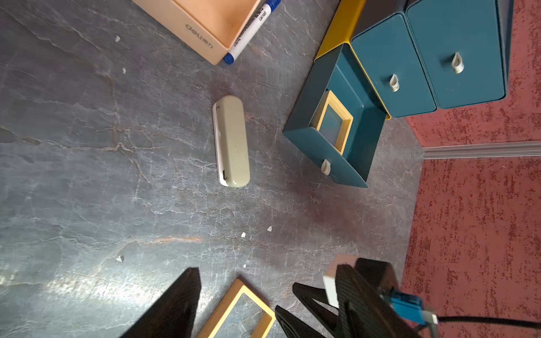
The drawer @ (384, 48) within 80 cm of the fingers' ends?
Yes.
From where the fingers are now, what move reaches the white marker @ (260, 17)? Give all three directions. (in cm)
1.2 left, 14.7 up, 27.8 forward
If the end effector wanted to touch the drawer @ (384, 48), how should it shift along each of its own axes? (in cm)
17.5 right, 10.9 up, 26.9 forward
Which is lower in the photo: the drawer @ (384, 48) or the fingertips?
The fingertips.
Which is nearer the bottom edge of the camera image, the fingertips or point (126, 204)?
The fingertips.
